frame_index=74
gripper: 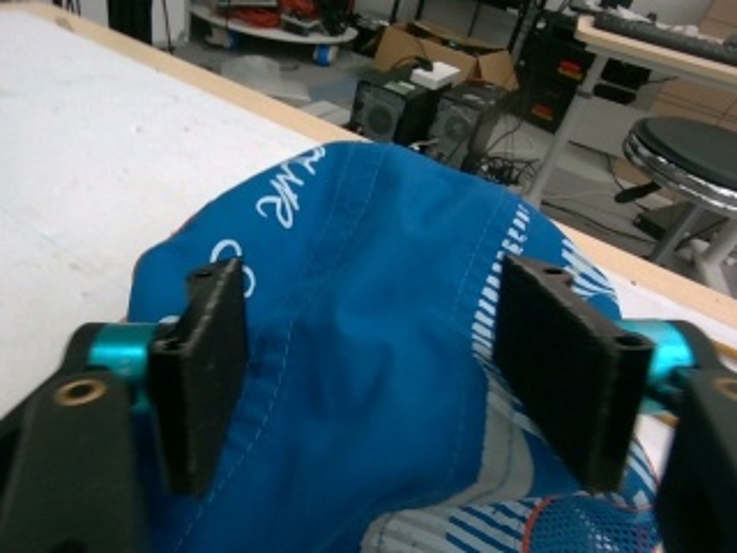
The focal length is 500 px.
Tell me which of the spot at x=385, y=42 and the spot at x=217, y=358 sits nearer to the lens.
spot at x=217, y=358

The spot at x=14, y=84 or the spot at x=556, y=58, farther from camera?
spot at x=556, y=58

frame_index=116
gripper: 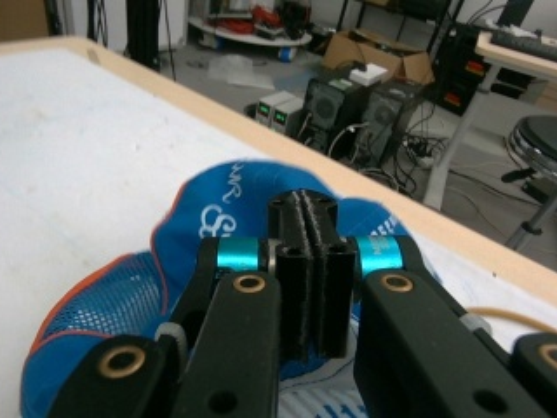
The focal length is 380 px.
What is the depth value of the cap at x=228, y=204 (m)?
0.18

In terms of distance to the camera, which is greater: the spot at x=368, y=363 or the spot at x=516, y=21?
spot at x=516, y=21

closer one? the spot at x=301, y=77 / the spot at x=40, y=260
spot at x=40, y=260

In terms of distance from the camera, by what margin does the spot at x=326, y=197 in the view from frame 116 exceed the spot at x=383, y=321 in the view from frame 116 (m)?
0.07

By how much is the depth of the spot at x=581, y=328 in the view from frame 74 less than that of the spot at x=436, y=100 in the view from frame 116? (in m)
2.60

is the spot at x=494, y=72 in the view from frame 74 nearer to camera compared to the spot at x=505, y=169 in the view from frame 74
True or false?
false

